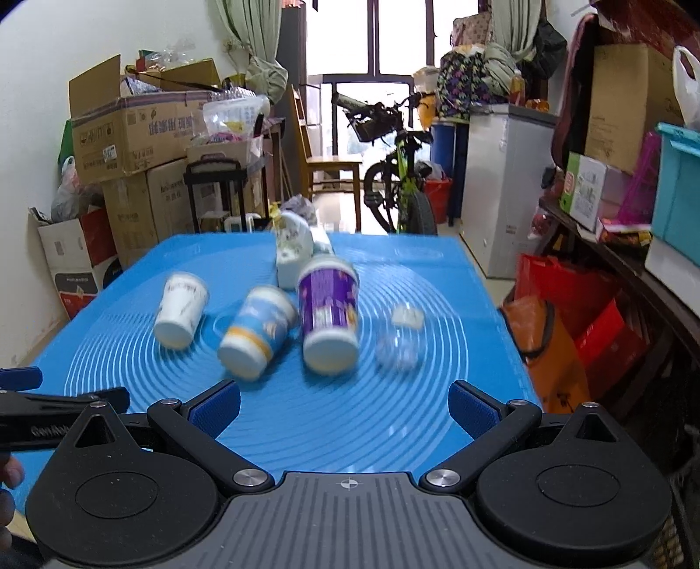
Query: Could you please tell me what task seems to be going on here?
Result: Handling cups on a table
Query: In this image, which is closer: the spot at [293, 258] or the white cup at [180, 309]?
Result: the white cup
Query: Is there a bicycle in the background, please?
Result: Yes, a bicycle is standing near the back of the room.
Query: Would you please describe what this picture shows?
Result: A gripper faces a blue-covered table holding several cups, in a cluttered room with cardboard boxes, a wooden chair and a bicycle near bright windows.
